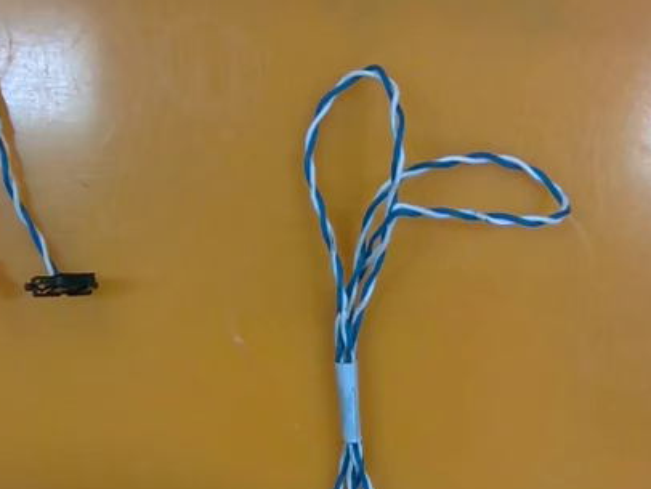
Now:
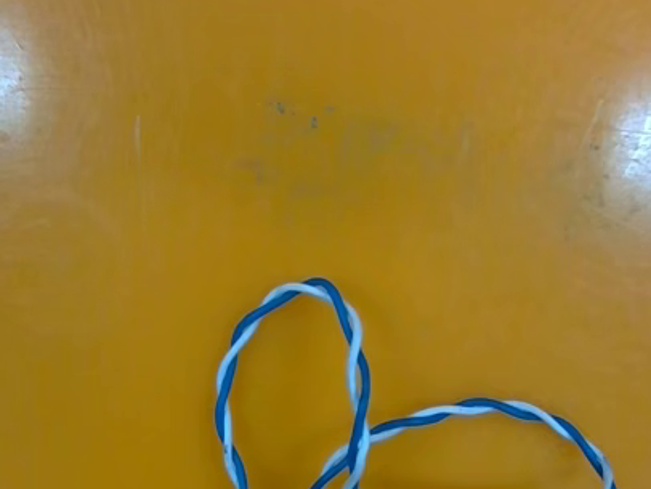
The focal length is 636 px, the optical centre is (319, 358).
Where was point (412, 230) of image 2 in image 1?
[434, 34]
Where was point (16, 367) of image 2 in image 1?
[177, 134]
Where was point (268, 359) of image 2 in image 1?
[340, 126]
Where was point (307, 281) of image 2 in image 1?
[366, 68]
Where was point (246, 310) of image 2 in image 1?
[325, 91]
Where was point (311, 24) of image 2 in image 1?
out of view
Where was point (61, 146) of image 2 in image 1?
out of view
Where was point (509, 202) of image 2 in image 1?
[497, 14]
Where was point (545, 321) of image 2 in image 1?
[524, 96]
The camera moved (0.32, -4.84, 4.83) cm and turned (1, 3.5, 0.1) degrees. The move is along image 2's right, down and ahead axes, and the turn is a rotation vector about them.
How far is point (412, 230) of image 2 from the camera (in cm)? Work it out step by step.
Same point in image 1: (434, 34)
Lens distortion: small
Without the rotation = (434, 34) rotated by (-1, -3.5, -0.1) degrees = (393, 51)
Parallax in y = 51 - 230 = -179 px
Pixels from centre = 51 - 358 = -307 px
Depth = (focal length * move down - pixels from centre * move ahead) / parallax = (636 * (-4.84) - (-307) * 4.83) / (-179) = (-3078.24 - (-1482.81)) / (-179) = -1595.43 / (-179) = 8.9 cm
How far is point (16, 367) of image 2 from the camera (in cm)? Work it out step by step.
Same point in image 1: (177, 134)
Lens distortion: small
Without the rotation = (177, 134) rotated by (-1, -3.5, -0.1) degrees = (136, 143)
Parallax in y = 143 - 367 = -224 px
Pixels from centre = 143 - 358 = -215 px
Depth = (focal length * move down - pixels from centre * move ahead) / parallax = (636 * (-4.84) - (-215) * 4.83) / (-224) = (-3078.24 - (-1038.45)) / (-224) = -2039.79 / (-224) = 9.1 cm
